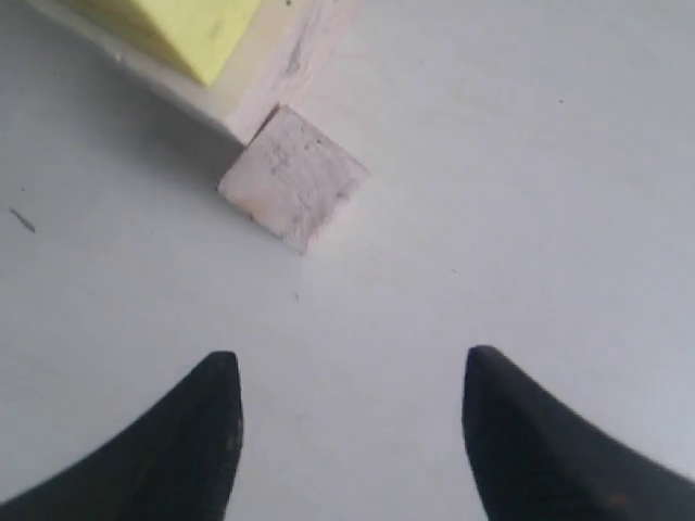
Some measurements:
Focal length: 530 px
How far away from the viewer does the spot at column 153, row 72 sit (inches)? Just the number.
5.6
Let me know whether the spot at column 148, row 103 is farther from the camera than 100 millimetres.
Yes.
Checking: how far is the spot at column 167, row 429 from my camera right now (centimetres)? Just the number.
8.2
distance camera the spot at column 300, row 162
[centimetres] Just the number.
18.4
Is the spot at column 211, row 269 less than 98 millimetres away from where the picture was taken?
No.
